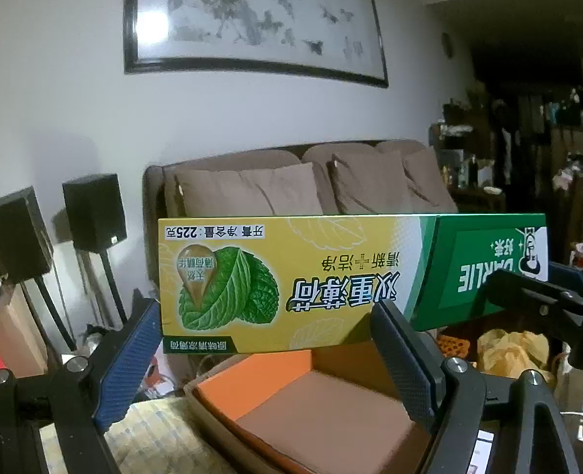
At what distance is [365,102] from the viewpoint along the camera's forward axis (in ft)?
5.708

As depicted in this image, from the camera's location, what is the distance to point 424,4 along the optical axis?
2173 mm

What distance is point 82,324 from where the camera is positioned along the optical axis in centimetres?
93.0

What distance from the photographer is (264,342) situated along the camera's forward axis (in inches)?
4.30

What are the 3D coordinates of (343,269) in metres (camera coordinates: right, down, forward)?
(0.020, 0.012, 0.113)

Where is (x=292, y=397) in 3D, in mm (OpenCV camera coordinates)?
(6, 264, 446)

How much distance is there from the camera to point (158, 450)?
0.297 meters

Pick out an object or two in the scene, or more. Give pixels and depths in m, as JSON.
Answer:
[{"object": "yellow checked cloth", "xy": [171, 469], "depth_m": 0.271}]

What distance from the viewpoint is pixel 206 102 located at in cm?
111.1

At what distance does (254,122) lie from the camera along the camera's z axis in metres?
1.273

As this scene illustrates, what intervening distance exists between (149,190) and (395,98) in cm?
181.0

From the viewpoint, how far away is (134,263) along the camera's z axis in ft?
3.439

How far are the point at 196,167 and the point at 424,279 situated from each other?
979 mm

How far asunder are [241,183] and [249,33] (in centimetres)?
75.5

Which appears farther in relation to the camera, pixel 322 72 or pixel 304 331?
pixel 322 72

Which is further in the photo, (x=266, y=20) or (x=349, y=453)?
(x=266, y=20)

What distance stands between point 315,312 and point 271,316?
17mm
